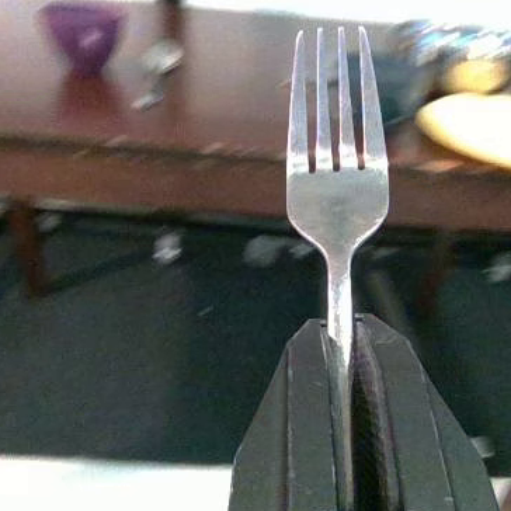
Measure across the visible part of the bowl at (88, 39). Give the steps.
Physical size ≈ 7.6 cm
Edge pixels: (44, 27), (114, 46)
Size in the image = √((114 - 44)² + (46 - 27)²) = 73 px
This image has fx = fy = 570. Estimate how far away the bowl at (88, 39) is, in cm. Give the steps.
Depth = focal length × physical size / size in the image = 570 × 7.6 / 73 = 59.3 cm
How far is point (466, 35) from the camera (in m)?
0.724
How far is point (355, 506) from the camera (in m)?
0.074
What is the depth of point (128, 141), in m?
0.521
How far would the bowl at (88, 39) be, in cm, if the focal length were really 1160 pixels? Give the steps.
Depth = focal length × physical size / size in the image = 1160 × 7.6 / 73 = 120.8 cm
